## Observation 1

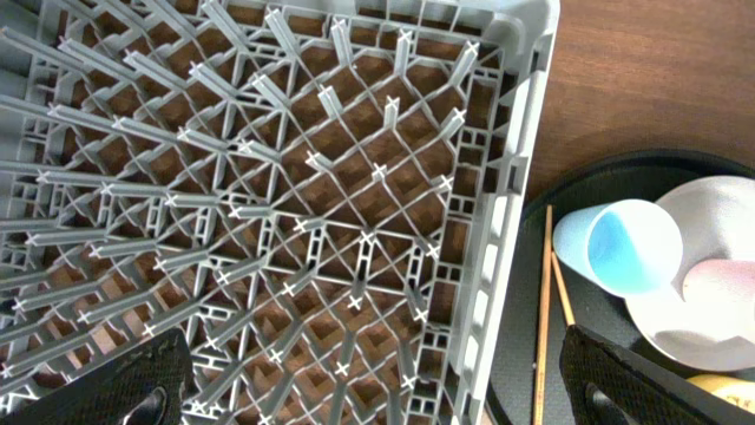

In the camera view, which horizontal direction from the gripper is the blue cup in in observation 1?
right
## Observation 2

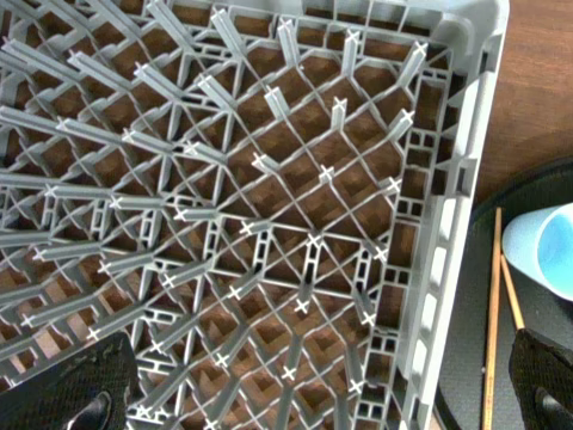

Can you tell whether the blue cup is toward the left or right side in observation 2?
right
